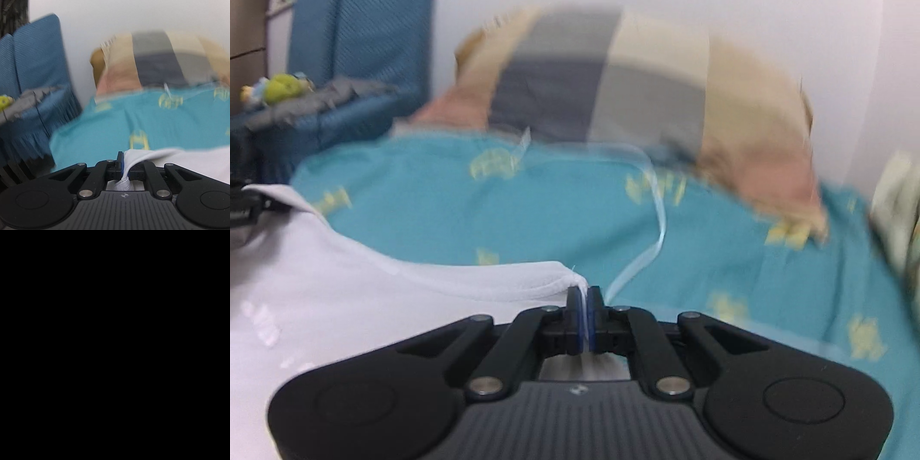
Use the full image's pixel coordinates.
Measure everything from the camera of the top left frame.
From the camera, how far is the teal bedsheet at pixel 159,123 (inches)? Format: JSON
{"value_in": 9.3}
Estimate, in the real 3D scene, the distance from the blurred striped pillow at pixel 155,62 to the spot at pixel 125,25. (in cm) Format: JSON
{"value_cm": 37.1}
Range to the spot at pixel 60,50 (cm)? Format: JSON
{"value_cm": 69.0}
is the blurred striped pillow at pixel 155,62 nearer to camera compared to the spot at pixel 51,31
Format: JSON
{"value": true}
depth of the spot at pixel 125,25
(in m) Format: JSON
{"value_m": 0.618}
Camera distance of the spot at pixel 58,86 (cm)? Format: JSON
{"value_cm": 66.7}
